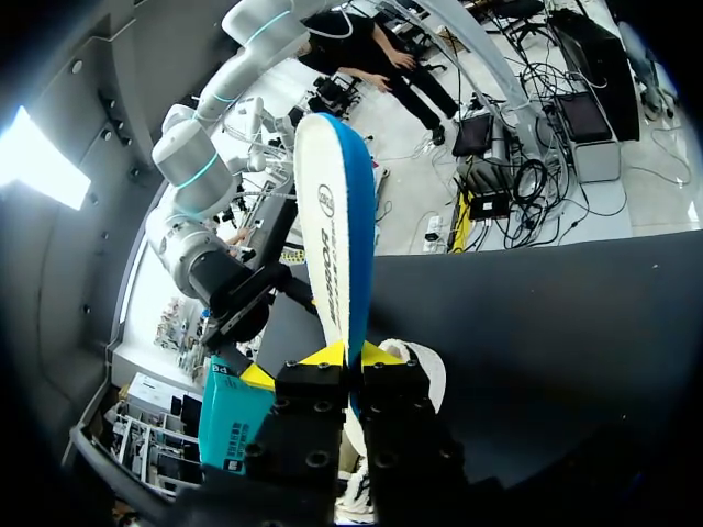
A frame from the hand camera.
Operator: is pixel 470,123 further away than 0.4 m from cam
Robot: Yes.
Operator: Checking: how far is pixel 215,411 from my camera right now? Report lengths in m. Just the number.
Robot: 0.347
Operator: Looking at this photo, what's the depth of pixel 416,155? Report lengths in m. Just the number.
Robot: 1.821
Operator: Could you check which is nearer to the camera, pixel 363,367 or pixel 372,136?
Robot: pixel 363,367
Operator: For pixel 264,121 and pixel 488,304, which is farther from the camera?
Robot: pixel 264,121
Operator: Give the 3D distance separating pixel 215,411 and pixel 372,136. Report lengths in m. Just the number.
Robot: 3.179
